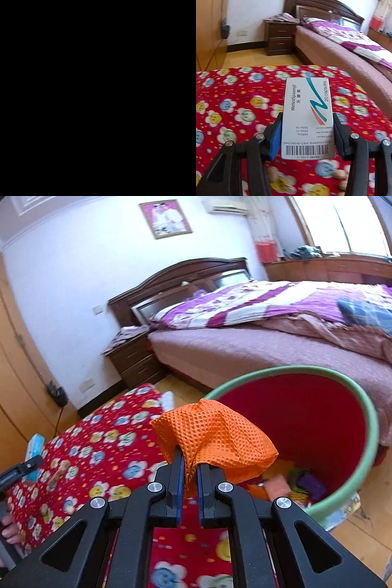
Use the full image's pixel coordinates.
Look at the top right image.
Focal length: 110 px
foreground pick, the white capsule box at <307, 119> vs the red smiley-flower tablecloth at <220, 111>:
white capsule box
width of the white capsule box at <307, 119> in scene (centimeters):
4.8
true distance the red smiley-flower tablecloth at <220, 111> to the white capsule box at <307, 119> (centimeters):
18.9
